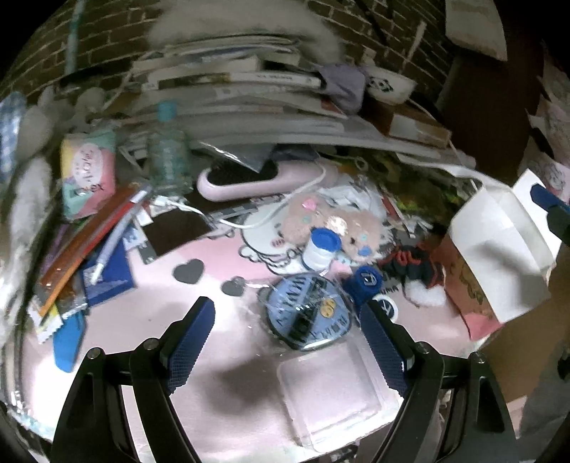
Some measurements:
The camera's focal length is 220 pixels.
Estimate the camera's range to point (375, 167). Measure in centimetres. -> 38.0 centimetres
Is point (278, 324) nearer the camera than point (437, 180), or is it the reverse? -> Point (278, 324)
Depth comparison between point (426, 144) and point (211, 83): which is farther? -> Point (426, 144)
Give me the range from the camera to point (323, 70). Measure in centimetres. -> 25.5 centimetres
